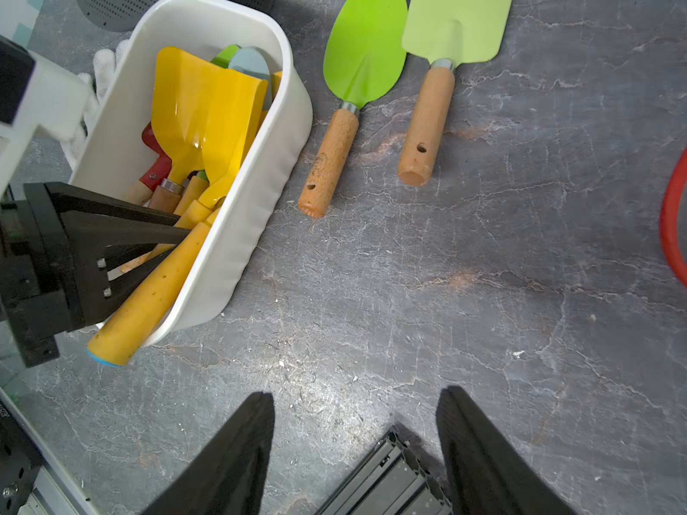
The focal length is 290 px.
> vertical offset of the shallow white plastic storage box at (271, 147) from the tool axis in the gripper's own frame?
Move 56 millimeters up.
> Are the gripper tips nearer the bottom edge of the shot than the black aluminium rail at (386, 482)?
No.
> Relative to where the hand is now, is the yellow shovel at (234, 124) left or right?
I'm going with left.
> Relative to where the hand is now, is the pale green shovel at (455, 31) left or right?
I'm going with right.
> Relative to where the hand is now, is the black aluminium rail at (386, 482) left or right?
I'm going with right.
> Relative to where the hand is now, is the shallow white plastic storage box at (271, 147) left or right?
I'm going with left.
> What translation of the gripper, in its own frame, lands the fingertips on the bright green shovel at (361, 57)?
Go 3 millimeters right, 114 millimeters up and 220 millimeters forward.
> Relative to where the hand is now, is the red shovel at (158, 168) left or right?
I'm going with left.
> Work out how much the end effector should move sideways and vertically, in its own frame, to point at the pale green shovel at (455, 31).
To line the gripper up with the pale green shovel at (455, 31) in its own frame, it should move 74 millimeters right and 128 millimeters up.
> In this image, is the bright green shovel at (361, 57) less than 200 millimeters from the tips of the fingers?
No
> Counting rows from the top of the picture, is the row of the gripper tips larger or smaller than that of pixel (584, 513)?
The row number is smaller for the gripper tips.
